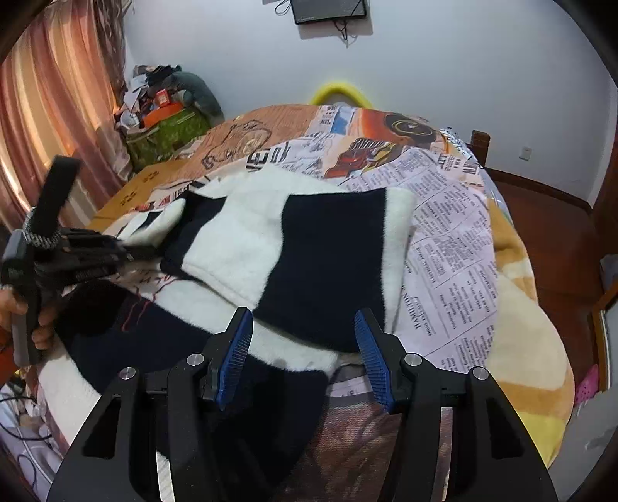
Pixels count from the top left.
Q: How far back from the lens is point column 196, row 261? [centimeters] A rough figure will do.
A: Approx. 22cm.
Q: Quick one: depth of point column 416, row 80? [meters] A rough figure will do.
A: Approx. 0.96m.
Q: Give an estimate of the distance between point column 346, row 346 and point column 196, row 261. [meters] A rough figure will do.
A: Approx. 0.16m.
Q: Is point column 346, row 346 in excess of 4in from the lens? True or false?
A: True.
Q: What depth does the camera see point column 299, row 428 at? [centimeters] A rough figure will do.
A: Approx. 11cm.
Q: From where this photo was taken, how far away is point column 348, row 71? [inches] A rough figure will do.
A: Approx. 42in.
